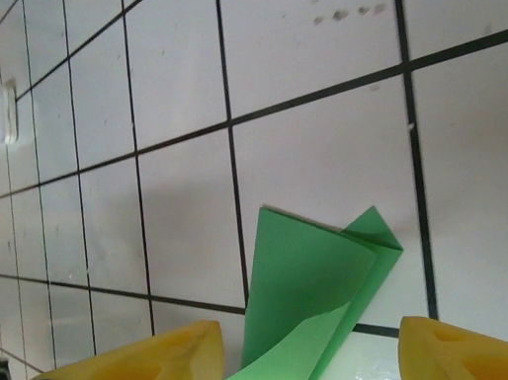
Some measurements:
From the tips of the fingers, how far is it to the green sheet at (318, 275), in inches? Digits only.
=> 3.2
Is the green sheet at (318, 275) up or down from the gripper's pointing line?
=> down
